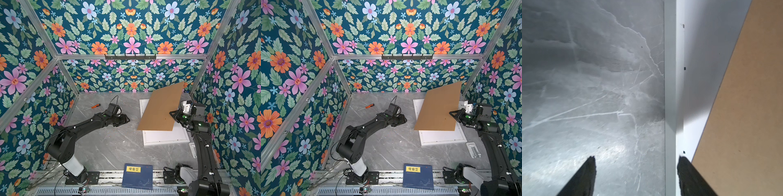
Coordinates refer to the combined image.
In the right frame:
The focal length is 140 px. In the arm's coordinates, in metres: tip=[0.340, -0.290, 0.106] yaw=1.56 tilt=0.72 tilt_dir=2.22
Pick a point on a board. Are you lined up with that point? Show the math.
Board: at (779, 90)
Where the gripper would land if lowered vertically: (595, 128)
Error right in the image: about 0.136 m
Error up in the image: about 0.045 m
Image right, in the arm's axes = (cos(yaw), sin(yaw)) = (cos(1.56), sin(1.56)) = (0.011, 1.000)
Image up, in the arm's axes = (-sin(yaw), cos(yaw)) = (-1.000, 0.011)
Move = error right * image right + error up * image up = 0.136 * (0.011, 1.000) + 0.045 * (-1.000, 0.011) = (-0.044, 0.136) m
New position = tip + move = (0.340, -0.290) + (-0.044, 0.136) = (0.296, -0.154) m
Distance to move = sqrt((-0.044)^2 + 0.136^2) = 0.143 m
Lined up (within 0.02 m)? 0.143 >= 0.02, so no
